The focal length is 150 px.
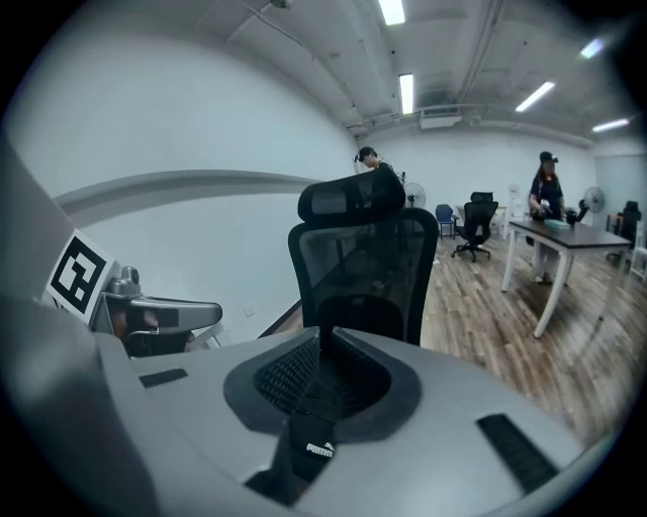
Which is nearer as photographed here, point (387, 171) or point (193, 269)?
point (387, 171)

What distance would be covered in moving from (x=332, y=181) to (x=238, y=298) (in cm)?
110.9

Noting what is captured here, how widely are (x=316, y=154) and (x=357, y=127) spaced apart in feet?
7.621

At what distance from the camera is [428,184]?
127.36 inches

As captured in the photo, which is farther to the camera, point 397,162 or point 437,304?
point 397,162

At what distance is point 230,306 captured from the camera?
1039 millimetres

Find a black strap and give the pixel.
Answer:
(311, 452)

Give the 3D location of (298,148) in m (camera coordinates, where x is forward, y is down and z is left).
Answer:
(1.587, -1.287, 0.310)

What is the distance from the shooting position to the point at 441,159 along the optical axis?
9.439 ft

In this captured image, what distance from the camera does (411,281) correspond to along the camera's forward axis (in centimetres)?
42.3

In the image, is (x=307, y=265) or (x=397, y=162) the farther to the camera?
(x=397, y=162)

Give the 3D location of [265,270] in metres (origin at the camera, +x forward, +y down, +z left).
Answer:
(1.354, 0.128, 0.549)

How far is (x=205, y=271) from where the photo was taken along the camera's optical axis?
0.888m

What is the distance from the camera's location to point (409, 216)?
0.416 meters

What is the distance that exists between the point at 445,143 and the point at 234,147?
457.4 centimetres

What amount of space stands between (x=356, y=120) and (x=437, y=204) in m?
2.850

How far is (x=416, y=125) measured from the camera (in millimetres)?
2859

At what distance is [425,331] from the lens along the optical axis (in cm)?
99.5
